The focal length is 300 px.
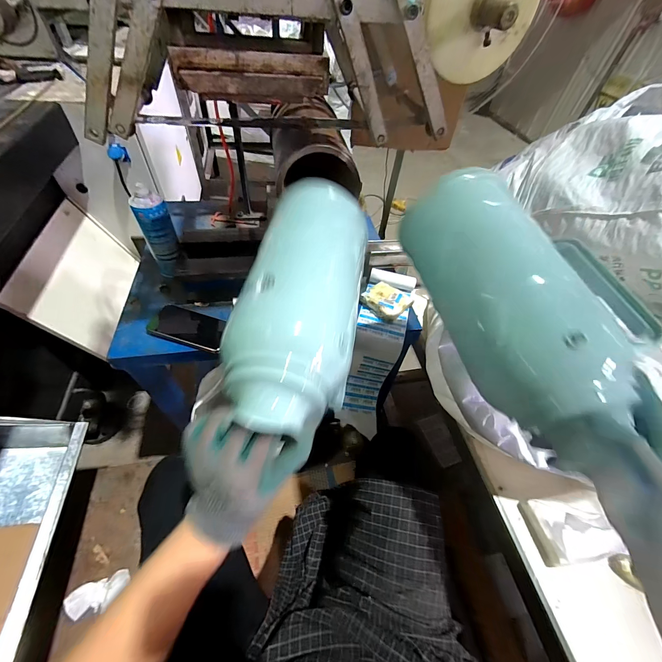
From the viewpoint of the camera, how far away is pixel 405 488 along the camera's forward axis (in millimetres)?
481

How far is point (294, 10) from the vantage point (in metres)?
0.316

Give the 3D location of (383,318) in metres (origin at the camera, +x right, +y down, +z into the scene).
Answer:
(0.120, -0.028, 0.674)

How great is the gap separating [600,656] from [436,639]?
225 mm

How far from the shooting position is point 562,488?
1.780 ft

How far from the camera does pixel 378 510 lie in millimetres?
475

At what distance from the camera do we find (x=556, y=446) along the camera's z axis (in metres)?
0.295

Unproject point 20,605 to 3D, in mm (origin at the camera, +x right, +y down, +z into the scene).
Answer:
(-569, 503, 544)

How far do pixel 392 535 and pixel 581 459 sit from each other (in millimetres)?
297

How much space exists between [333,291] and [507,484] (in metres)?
0.509

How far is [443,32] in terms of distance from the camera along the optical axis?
380mm

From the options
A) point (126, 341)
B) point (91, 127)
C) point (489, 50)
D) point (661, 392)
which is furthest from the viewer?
point (126, 341)

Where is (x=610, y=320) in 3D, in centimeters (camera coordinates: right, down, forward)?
(27.7, -1.1, 29.5)

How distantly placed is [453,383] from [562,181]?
2.580 ft

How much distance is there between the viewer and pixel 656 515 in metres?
0.243

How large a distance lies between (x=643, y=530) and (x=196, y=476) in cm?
40.1

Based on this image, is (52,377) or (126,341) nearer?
(126,341)

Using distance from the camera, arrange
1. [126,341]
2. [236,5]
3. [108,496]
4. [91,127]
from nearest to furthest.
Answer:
[236,5]
[91,127]
[126,341]
[108,496]

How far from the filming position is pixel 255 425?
0.275m

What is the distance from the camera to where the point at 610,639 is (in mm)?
406

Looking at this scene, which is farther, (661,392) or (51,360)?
(51,360)

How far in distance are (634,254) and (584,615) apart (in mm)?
714

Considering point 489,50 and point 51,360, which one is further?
point 51,360
